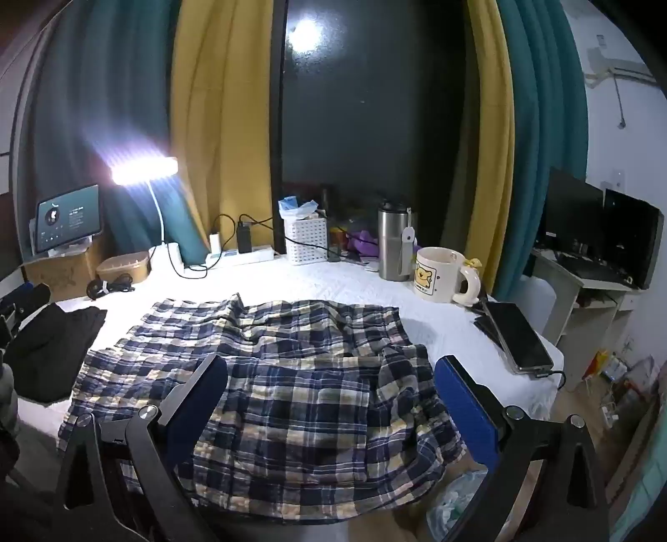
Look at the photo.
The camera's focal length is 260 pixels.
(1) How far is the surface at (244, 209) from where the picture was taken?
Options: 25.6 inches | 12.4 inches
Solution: 25.6 inches
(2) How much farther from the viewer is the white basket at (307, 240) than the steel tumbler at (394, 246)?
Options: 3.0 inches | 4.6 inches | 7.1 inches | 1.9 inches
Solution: 4.6 inches
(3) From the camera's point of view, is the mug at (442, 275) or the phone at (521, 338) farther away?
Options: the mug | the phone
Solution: the mug
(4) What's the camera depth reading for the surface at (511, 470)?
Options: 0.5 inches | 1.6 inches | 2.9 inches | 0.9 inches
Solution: 1.6 inches
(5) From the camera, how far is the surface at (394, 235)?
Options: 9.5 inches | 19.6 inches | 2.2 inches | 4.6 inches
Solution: 19.6 inches
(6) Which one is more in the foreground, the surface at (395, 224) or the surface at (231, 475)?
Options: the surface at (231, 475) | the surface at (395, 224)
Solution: the surface at (231, 475)
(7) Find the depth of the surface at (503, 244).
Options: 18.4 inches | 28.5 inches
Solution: 28.5 inches
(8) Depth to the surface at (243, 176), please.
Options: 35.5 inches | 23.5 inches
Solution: 23.5 inches
